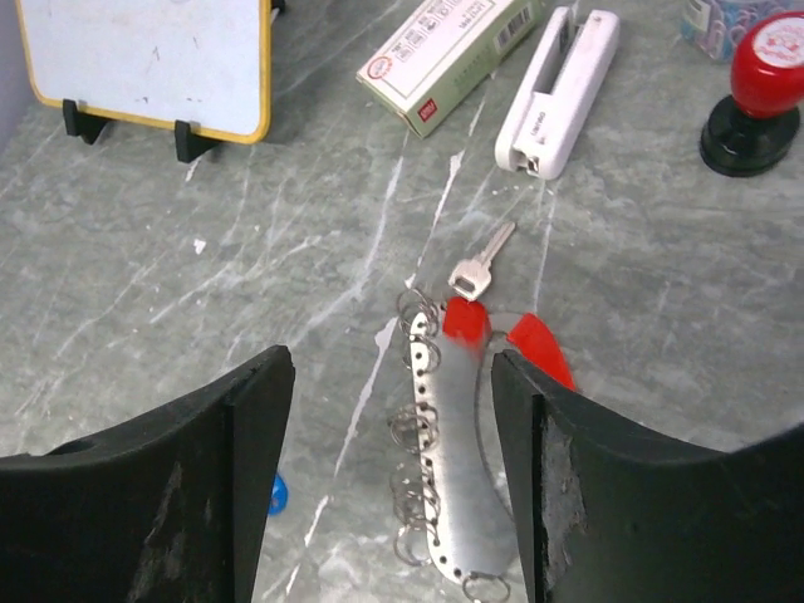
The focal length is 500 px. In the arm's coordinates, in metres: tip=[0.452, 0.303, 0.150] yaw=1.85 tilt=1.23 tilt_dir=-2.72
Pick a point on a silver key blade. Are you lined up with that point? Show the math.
Silver key blade: at (509, 226)
Where the gripper would land if it went straight down: (496, 402)
Offset right in the picture ≈ 0.014 m
Offset up in the picture ≈ 0.100 m
Picture right, in the arm's axes = (cos(yaw), sin(yaw)) = (cos(1.85), sin(1.85)) = (-0.276, 0.961)
Picture up, in the arm's axes = (-sin(yaw), cos(yaw)) = (-0.961, -0.276)
Move = offset right × picture right + offset up × picture up = 0.014 × (-0.276, 0.961) + 0.100 × (-0.961, -0.276) = (-0.100, -0.014) m
New position = tip + move = (0.452, 0.303) + (-0.100, -0.014) = (0.352, 0.289) m
Distance to move = √((-0.100)² + (-0.014)²) = 0.101 m
Lined up (within 0.02 m)? 0.101 ≥ 0.02, so no
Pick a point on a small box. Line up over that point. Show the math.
Small box: at (450, 43)
Where the gripper would land if it went straight down: (496, 402)
Offset right in the picture ≈ -0.010 m
Offset up in the picture ≈ 0.213 m
Picture right, in the arm's axes = (cos(yaw), sin(yaw)) = (cos(1.85), sin(1.85)) = (-0.276, 0.961)
Picture up, in the arm's axes = (-sin(yaw), cos(yaw)) = (-0.961, -0.276)
Move = offset right × picture right + offset up × picture up = -0.010 × (-0.276, 0.961) + 0.213 × (-0.961, -0.276) = (-0.202, -0.068) m
New position = tip + move = (0.452, 0.303) + (-0.202, -0.068) = (0.250, 0.235) m
Distance to move = √((-0.202)² + (-0.068)²) = 0.213 m
Lined up to begin with (within 0.02 m)? 0.213 ≥ 0.02, so no
